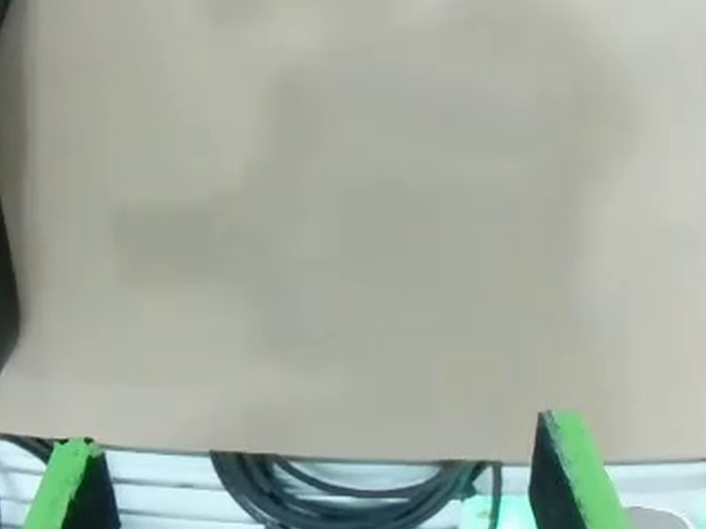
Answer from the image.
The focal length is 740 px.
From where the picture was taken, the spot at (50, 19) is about 21.8 centimeters away.
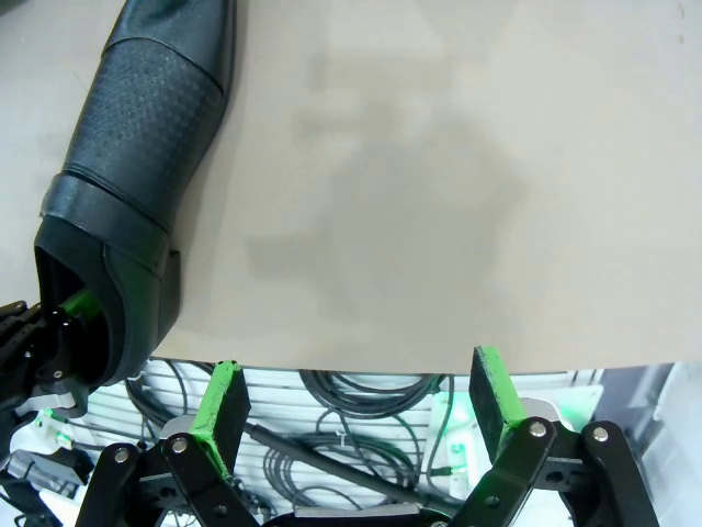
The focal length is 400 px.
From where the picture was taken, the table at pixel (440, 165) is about 22.2 centimeters away.
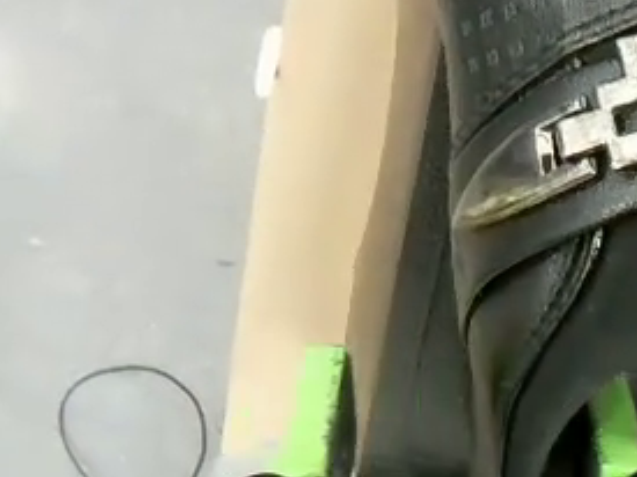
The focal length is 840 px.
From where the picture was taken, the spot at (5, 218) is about 115.1 centimeters away.
